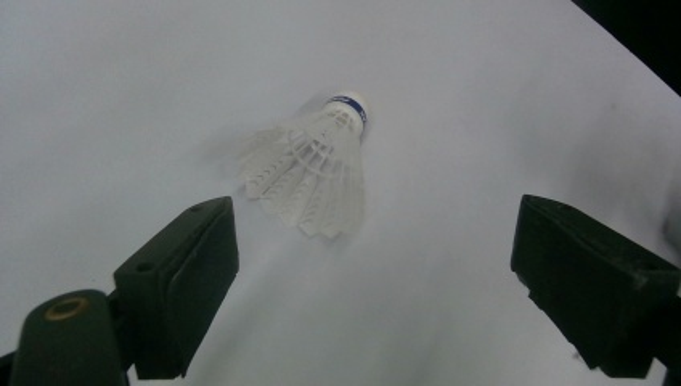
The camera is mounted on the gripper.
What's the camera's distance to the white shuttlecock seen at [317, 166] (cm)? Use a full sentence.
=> The white shuttlecock seen at [317, 166] sits 19.9 cm from the camera.
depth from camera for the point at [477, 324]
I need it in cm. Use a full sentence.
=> The picture puts the point at [477, 324] at a depth of 19.5 cm.
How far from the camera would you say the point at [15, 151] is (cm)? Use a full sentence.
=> The distance from the camera to the point at [15, 151] is 15.7 cm.
